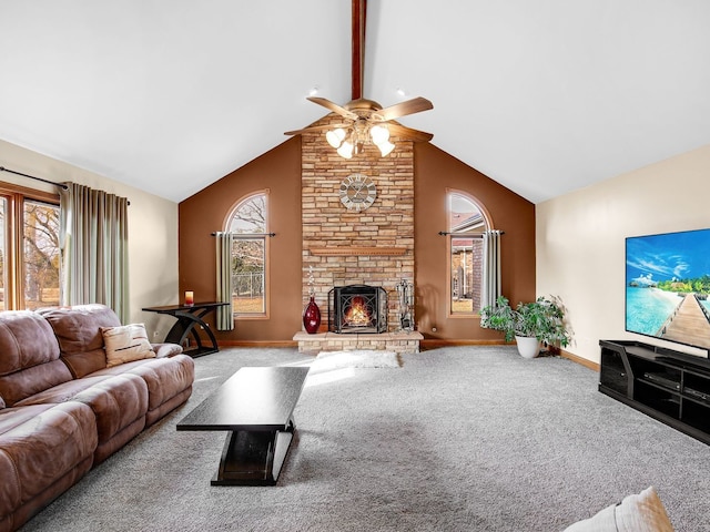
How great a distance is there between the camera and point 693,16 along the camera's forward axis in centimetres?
229

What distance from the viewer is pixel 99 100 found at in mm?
3252

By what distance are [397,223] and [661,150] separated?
325 cm

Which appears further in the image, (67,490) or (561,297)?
(561,297)

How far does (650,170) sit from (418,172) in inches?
117

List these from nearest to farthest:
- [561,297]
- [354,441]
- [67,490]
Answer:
[67,490] → [354,441] → [561,297]

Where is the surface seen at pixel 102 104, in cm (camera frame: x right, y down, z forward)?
(-213, -136, 332)

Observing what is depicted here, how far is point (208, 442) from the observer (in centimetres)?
269

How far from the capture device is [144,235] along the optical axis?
506cm

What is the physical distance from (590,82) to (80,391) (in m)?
4.31

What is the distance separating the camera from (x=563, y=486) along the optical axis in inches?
84.3

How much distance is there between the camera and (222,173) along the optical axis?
5.83 meters

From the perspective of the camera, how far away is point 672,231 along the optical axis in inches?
137

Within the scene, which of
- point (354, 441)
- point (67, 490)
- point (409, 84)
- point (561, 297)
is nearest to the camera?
point (67, 490)

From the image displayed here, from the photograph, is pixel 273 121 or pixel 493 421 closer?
pixel 493 421

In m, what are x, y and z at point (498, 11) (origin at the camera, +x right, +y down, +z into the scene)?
(1.08, -1.91, 2.96)

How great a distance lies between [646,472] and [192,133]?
4.91m

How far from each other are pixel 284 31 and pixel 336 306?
3571 mm

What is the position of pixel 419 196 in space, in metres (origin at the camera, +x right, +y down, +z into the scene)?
(0.99, -1.06, 6.02)

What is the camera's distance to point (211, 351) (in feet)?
17.7

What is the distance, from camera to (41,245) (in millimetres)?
3598

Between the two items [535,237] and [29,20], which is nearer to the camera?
[29,20]

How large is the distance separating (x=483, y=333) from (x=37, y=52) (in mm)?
5834
